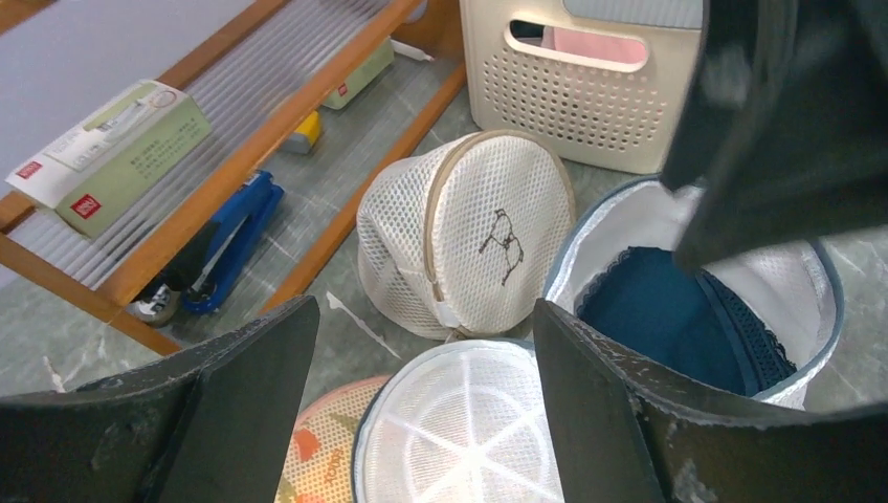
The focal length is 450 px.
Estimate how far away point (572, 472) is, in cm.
10.4
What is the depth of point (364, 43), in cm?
37.7
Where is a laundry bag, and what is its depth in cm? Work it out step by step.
Pixel: (467, 219)
Opposite edges: (458, 139), (474, 335)
Span in the image = √((474 − 458)² + (335 − 139)²) = 197 px
Actual span ≈ 14.2 cm
Depth = focal length × actual span / span in the image = 450 × 14.2 / 197 = 32.4 cm
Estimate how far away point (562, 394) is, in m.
0.113
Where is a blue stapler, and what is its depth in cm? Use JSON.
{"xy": [193, 285], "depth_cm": 39.5}
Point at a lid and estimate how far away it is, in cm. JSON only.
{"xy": [454, 442], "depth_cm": 28.7}
